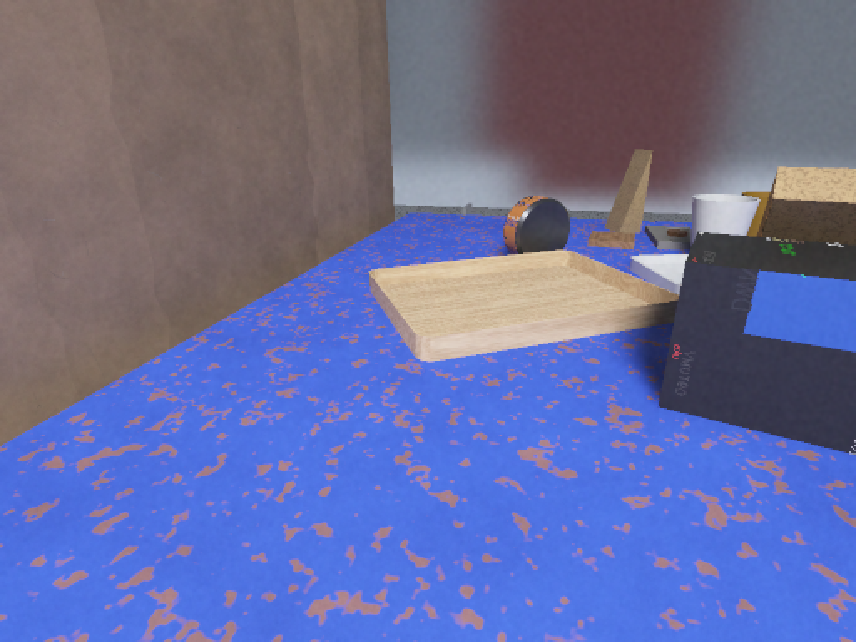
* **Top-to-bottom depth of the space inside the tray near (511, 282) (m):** 0.020
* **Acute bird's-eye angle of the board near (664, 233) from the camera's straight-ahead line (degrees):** 14
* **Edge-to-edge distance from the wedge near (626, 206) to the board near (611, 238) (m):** 0.035
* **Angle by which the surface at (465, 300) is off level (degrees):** 0
